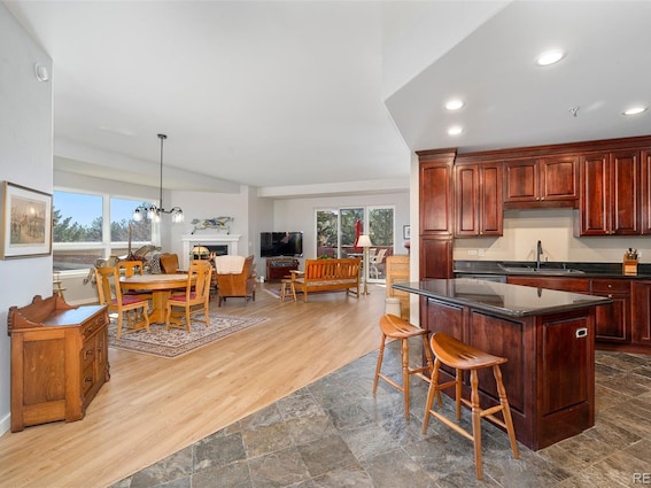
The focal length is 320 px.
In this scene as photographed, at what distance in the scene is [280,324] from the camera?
16.4 feet

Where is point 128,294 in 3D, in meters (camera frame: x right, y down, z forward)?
(-3.16, 0.81, 5.32)

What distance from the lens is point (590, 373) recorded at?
79.7 inches

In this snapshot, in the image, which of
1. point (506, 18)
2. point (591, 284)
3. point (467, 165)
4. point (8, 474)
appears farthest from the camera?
point (467, 165)

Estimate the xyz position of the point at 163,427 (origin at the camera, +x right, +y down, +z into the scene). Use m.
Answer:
(-1.12, 1.27, 2.28)

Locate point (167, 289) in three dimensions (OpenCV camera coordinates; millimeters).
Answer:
(-2396, 698, 5006)

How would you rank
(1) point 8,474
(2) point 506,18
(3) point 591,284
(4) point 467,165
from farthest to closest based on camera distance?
1. (4) point 467,165
2. (3) point 591,284
3. (1) point 8,474
4. (2) point 506,18

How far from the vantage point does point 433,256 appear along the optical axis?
13.7 feet

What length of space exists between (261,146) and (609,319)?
519cm

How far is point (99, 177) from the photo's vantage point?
7127 mm

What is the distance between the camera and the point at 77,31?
7.90 feet

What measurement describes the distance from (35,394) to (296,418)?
180cm

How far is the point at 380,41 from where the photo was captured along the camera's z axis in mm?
2365

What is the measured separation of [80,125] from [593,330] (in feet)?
19.4

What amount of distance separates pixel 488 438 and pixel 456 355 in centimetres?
65

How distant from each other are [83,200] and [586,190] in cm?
885

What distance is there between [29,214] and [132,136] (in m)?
2.73

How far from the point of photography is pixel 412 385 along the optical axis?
2.78 metres

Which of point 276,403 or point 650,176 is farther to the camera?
point 650,176

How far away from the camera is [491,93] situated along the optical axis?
7.95ft

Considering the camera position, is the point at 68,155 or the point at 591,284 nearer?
the point at 591,284

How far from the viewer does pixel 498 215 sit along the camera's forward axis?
13.2ft

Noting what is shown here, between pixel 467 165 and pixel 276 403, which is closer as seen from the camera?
pixel 276 403
